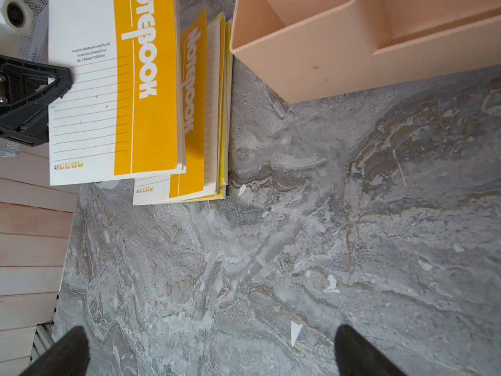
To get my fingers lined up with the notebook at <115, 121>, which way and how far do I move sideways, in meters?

Left by 0.093 meters.

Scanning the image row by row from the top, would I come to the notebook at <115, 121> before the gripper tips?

Yes.

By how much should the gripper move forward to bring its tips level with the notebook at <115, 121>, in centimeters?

17.7 centimeters.

